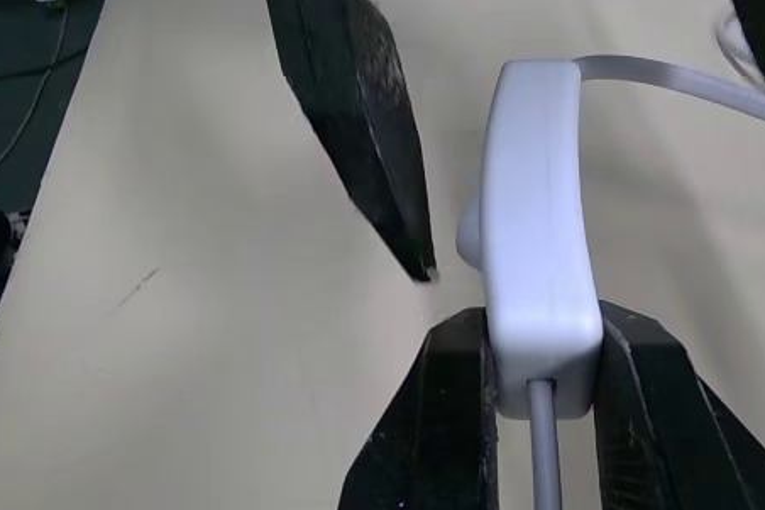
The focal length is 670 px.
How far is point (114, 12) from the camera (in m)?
0.278
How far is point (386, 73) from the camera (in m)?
0.112
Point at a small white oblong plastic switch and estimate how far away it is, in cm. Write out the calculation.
Position in the image: (535, 258)
Endpoints: (481, 245), (584, 236)
Size in pixels = √((584 - 481)² + (245 - 236)²) = 103 px
Real size ≈ 1.4 cm
Depth = focal length · real size / size in pixels = 670 · 1.4 / 103 = 9.1 cm
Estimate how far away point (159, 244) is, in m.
0.212
